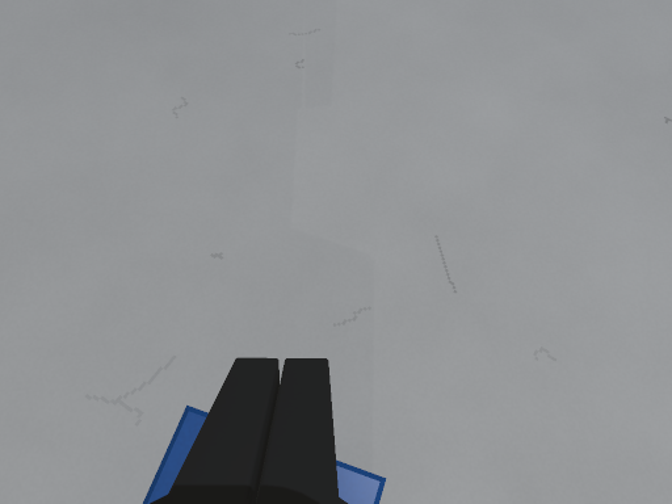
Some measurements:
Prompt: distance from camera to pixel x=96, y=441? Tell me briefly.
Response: Close to 5.1 inches.

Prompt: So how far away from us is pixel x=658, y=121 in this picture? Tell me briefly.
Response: 7.0 inches or so.

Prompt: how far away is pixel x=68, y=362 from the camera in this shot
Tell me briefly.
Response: The depth is 5.4 inches.

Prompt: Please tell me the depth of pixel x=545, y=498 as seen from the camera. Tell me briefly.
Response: About 5.1 inches.

